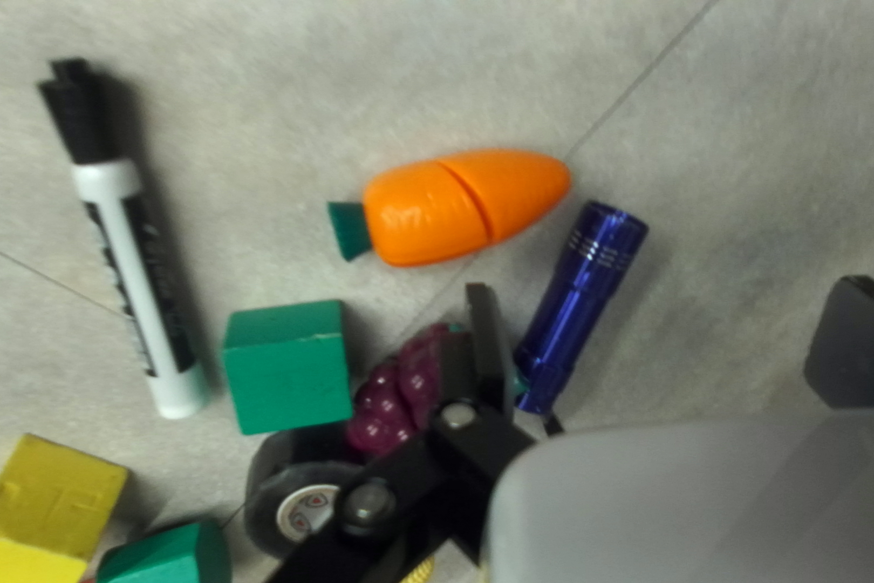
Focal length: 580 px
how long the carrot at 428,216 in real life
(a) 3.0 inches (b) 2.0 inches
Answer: a
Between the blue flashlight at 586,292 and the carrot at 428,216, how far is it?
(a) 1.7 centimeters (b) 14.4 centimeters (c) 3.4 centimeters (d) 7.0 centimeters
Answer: d
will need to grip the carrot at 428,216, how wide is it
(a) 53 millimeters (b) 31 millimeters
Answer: b
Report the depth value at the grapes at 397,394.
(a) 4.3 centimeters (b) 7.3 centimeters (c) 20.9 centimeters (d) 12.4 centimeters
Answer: c
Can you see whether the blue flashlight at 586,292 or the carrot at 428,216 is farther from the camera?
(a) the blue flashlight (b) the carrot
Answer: a
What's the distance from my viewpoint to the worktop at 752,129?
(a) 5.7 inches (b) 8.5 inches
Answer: b
